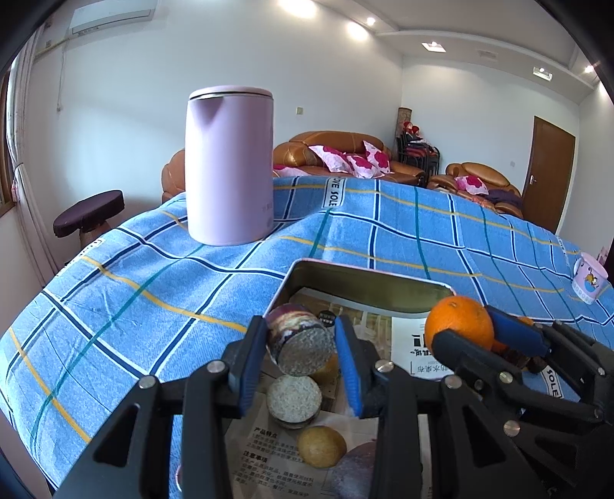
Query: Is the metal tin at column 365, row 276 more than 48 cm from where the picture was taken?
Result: no
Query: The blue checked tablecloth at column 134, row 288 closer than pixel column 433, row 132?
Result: yes
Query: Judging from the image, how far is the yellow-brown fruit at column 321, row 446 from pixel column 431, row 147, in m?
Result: 4.262 m
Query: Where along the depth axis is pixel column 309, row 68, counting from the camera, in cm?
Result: 206.3 cm
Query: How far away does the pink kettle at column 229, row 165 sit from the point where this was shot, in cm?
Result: 26.3 cm
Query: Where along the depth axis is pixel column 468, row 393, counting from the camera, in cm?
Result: 5.4 cm
